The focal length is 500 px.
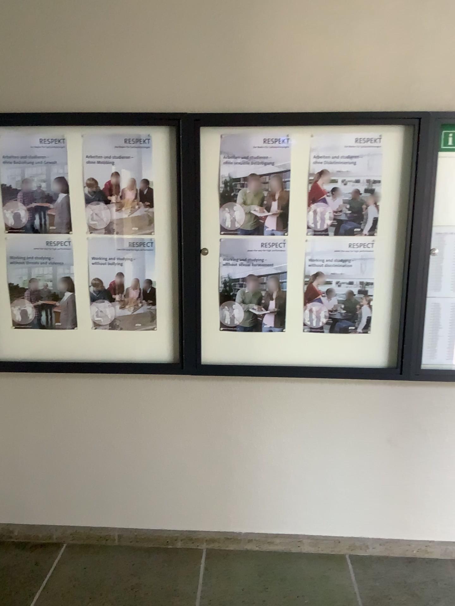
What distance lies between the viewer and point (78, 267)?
2.24 m

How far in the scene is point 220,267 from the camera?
2.21 meters

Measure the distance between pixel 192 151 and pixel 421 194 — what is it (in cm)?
96

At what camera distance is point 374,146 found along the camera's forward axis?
2.09 meters

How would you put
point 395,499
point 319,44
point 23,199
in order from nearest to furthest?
point 319,44, point 23,199, point 395,499

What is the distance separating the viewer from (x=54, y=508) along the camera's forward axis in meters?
2.47

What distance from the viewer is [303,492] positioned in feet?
7.86

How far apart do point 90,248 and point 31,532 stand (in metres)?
1.43

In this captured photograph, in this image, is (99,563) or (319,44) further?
(99,563)

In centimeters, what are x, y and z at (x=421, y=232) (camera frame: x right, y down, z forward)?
(80, -26, 206)

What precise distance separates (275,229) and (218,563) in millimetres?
1538

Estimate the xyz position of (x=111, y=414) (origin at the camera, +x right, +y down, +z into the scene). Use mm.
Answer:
(-542, 556, 2371)

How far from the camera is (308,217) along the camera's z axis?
2.16 meters

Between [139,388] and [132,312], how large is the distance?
0.36m

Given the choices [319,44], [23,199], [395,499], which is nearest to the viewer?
[319,44]

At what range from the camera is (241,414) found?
2.34 m

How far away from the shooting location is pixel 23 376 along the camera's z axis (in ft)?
7.73

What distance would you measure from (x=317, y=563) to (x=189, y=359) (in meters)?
1.10

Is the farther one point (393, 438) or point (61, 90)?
point (393, 438)

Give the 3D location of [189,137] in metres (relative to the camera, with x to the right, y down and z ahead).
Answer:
(-0.15, -0.66, 2.10)

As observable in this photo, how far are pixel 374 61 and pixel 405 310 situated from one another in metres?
1.03

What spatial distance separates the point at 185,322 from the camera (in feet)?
7.43
